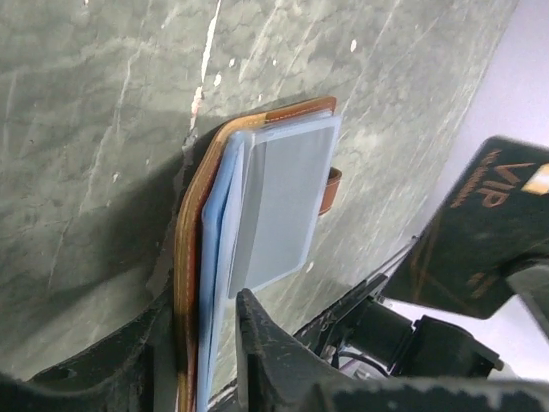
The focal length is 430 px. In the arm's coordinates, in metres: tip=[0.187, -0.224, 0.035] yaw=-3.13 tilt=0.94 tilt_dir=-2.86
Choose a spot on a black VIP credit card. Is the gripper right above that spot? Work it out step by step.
Black VIP credit card: at (532, 192)
Where the gripper would land: (209, 293)
Offset right in the image ≈ 0.090 m
Offset up in the image ≈ 0.026 m
Image right, in the arm's axes = (cos(yaw), sin(yaw)) = (cos(-3.13), sin(-3.13)) = (-1.000, -0.012)
Image up, in the arm's axes = (-sin(yaw), cos(yaw)) = (0.012, -1.000)
Move = offset right × image right + offset up × image up = 0.090 × (-1.000, -0.012) + 0.026 × (0.012, -1.000) = (-0.090, -0.027) m
Goal = tip + move = (0.187, -0.224) + (-0.090, -0.027) = (0.097, -0.251) m
Length of the move = √((-0.090)² + (-0.027)²) = 0.094 m
Lined up (within 0.02 m)? 0.094 ≥ 0.02, so no
